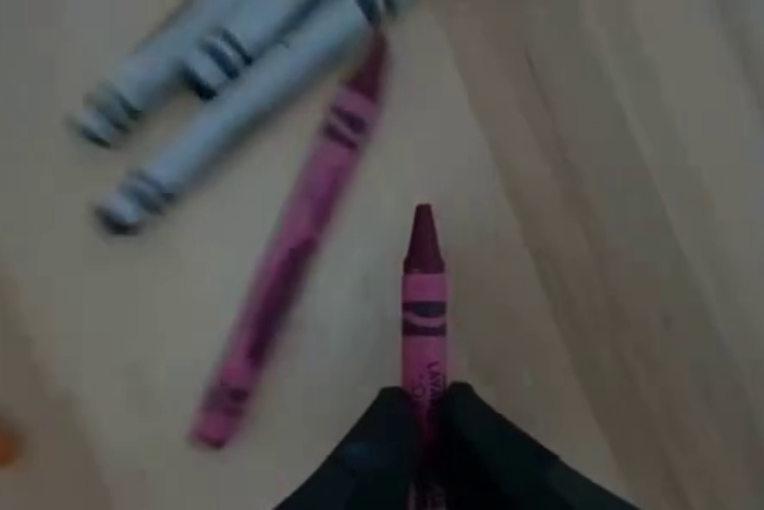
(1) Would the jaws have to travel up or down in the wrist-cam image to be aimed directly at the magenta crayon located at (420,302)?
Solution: up
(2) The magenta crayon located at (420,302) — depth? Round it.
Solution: roughly 10 cm
